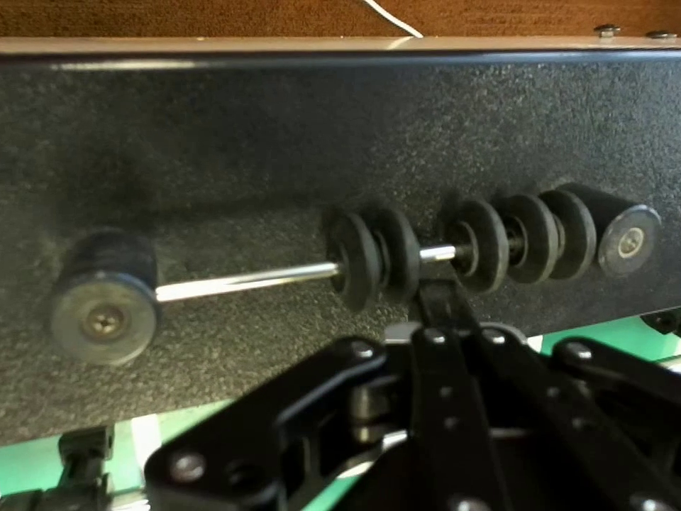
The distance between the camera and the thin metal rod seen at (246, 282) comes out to 149 millimetres.
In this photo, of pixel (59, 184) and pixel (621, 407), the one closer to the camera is pixel (621, 407).
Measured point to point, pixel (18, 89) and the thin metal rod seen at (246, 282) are 73 millimetres apart.
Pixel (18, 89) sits 126 millimetres from the camera.
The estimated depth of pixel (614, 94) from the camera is 193 millimetres.
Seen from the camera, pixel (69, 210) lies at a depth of 140 millimetres.
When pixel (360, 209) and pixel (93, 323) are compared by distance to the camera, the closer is pixel (93, 323).
